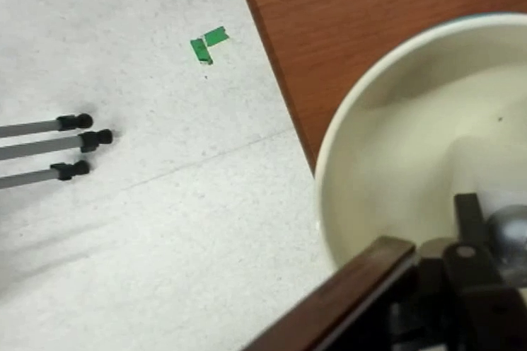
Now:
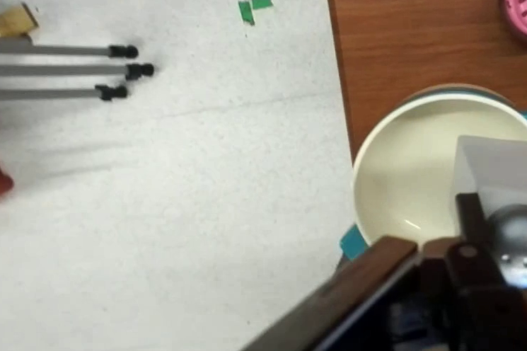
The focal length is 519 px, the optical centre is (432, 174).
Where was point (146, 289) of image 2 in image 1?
out of view
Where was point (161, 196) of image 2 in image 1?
[149, 274]
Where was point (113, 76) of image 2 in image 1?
[69, 151]
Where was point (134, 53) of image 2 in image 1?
[87, 121]
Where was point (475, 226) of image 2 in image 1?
on the gripper
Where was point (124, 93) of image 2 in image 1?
[85, 168]
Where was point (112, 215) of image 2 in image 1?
[99, 306]
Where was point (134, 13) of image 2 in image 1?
[80, 78]
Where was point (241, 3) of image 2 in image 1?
[194, 42]
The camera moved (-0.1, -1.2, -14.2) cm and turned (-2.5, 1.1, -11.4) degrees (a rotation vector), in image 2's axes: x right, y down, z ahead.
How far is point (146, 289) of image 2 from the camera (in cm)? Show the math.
In image 1: out of view, so can't triangulate
Depth by eye ≈ 132.4 cm
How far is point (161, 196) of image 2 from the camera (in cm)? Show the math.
In image 1: (149, 274)
Lens distortion: small
Without the rotation = (149, 274) rotated by (2.5, -1.1, 11.4) degrees = (125, 193)
Parallax in x = 125 − 161 = -36 px
Pixels from centre = 125 − 432 = -307 px
Depth = (focal length × move right − pixels from centre × move ahead) / parallax = (519 × (-0.1) − (-307) × (-14.2)) / (-36) = (-51.9 − 4359.4) / (-36) = -4411.3 / (-36) = 122.5 cm
